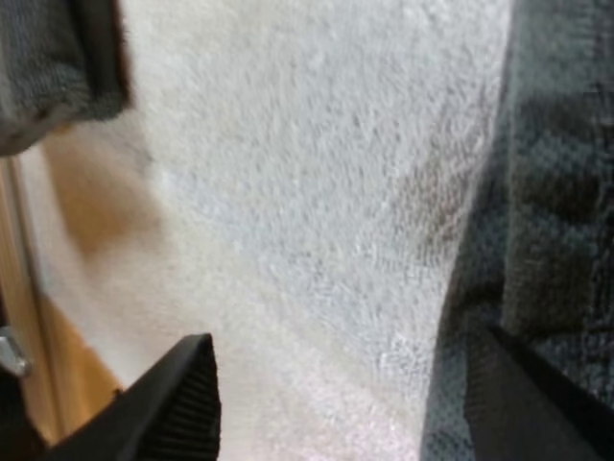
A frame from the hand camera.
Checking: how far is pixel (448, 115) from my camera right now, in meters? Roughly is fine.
0.14 m.

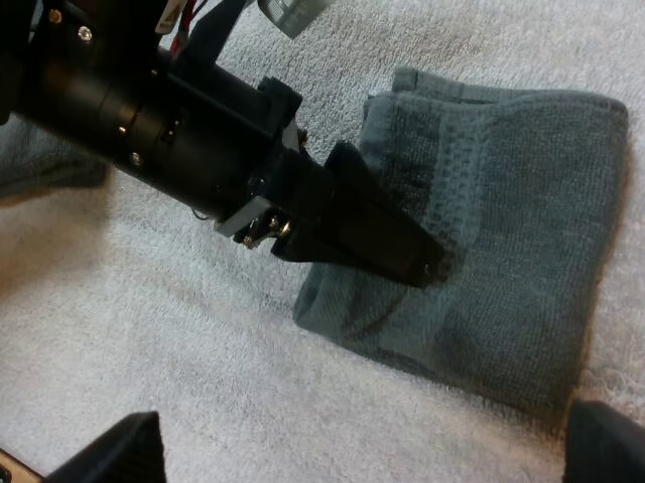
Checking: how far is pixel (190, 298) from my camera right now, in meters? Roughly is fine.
0.40 m.

